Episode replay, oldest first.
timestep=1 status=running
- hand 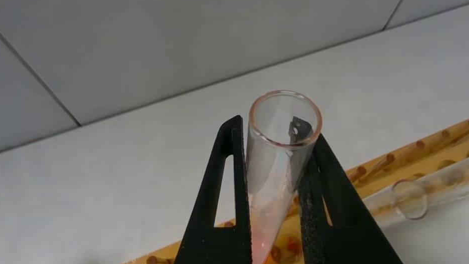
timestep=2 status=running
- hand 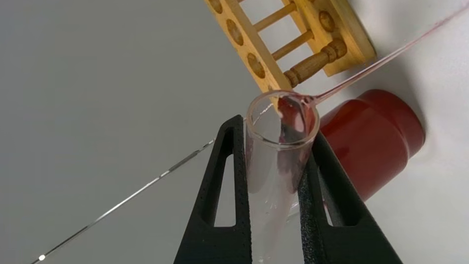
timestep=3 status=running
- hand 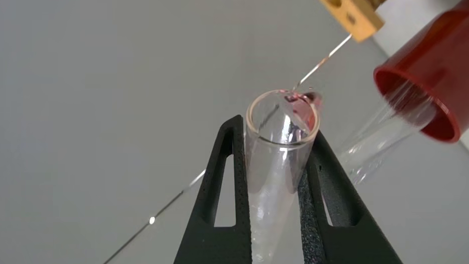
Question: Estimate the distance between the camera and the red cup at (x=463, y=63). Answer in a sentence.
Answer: The depth of the red cup at (x=463, y=63) is 21.2cm.

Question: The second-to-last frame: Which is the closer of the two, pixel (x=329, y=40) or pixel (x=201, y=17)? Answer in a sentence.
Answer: Of pixel (x=329, y=40) and pixel (x=201, y=17), the camera is closer to pixel (x=329, y=40).

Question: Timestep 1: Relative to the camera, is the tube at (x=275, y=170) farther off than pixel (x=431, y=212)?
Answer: no

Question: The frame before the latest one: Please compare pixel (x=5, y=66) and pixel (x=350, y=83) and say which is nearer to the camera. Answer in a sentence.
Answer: Looking at pixel (x=5, y=66) and pixel (x=350, y=83), what sits nearer the lens is pixel (x=350, y=83).

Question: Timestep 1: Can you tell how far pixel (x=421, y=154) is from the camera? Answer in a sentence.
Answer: The camera is separated from pixel (x=421, y=154) by 27.5cm.

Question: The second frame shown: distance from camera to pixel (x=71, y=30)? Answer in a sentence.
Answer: Pixel (x=71, y=30) lies at roughly 41.2cm from the camera.

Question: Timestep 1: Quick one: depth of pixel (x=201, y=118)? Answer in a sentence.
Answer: The distance between the lens and pixel (x=201, y=118) is 36.1cm.

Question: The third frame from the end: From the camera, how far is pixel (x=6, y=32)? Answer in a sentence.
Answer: The camera sees pixel (x=6, y=32) at a depth of 22.9cm.

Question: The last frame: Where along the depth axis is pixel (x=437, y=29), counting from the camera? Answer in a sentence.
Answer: The distance from the camera to pixel (x=437, y=29) comes out to 23.1cm.

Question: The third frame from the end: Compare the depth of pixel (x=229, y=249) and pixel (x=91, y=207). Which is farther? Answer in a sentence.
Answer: Seen from the camera, of pixel (x=229, y=249) and pixel (x=91, y=207) the further one is pixel (x=91, y=207).

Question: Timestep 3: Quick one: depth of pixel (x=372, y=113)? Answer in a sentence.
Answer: Measured from the camera, pixel (x=372, y=113) is 44.2cm away.

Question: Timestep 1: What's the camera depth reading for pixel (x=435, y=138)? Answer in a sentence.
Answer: Looking through the camera, pixel (x=435, y=138) is about 27.8cm away.

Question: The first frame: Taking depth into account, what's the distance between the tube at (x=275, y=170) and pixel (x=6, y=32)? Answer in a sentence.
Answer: The direct distance between the tube at (x=275, y=170) and pixel (x=6, y=32) works out to 22.9cm.

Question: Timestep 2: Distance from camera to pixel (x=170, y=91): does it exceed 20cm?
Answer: yes

